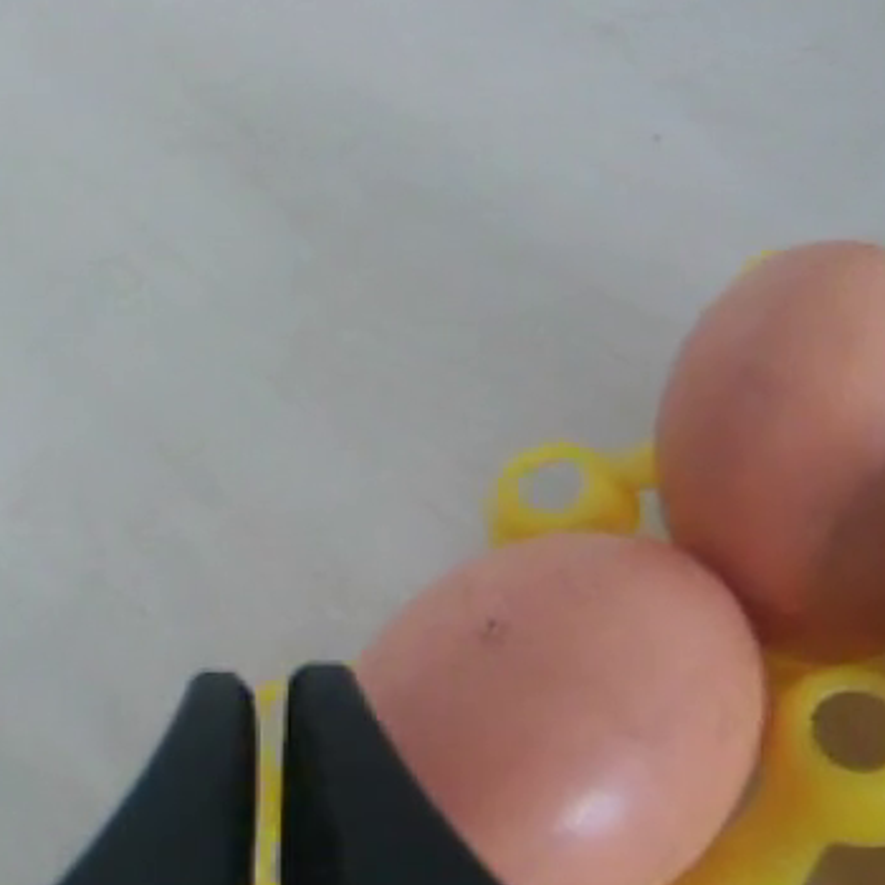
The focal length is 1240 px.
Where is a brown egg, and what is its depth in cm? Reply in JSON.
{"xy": [567, 721], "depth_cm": 12.3}
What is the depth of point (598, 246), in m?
0.243
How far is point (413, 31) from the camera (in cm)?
29.2
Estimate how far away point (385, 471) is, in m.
0.232
